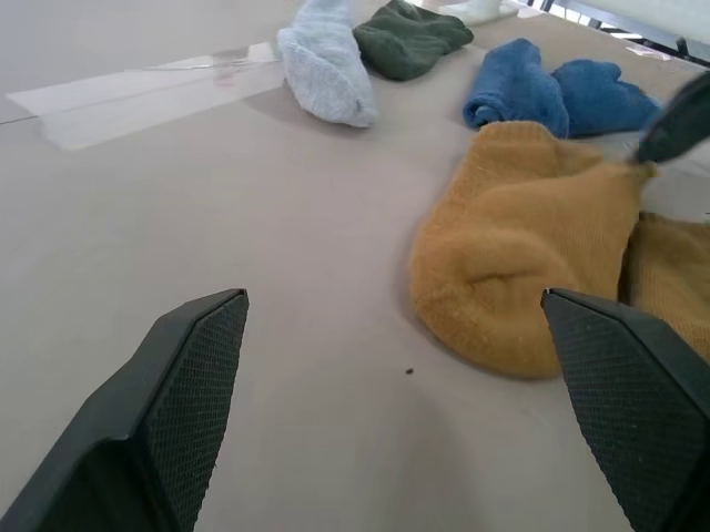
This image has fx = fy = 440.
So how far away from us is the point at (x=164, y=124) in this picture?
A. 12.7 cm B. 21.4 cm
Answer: B
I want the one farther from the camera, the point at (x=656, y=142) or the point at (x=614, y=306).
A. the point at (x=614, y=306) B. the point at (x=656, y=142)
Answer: B
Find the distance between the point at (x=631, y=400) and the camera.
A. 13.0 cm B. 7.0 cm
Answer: B
